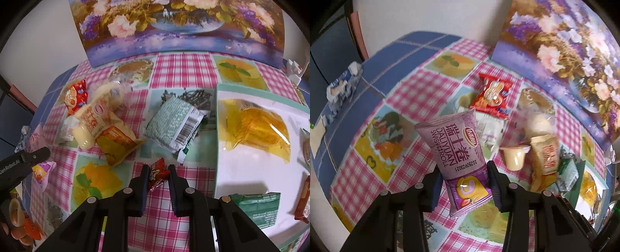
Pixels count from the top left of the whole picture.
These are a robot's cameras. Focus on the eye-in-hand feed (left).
> Would you say the yellow packet at (x=258, y=126) is behind the checked tablecloth at (x=186, y=64), depth-wise, from the camera's view? Answer in JSON.
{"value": false}
> Work out how far the point at (x=196, y=168) is from the green packet at (x=172, y=124). Report lengths in cm. Roughly is fine. Answer in JSON.
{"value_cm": 6}
> Length of the straight line joining the yellow packet at (x=258, y=126) and the checked tablecloth at (x=186, y=64) in cm? Roughly is fine. Answer in JSON.
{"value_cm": 19}
> Which lies at the greater depth: the point at (x=198, y=187) or the point at (x=93, y=221)? Answer in JSON.
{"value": "point at (x=198, y=187)"}
> Report the depth value at the point at (x=196, y=168). Report lengths in cm. Roughly is fine. Answer in JSON.
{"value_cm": 13}
> Tell me how far into the scene the point at (x=186, y=128) sits, measured from the camera. Report lengths in cm. Roughly is fine. Answer in JSON.
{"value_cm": 13}
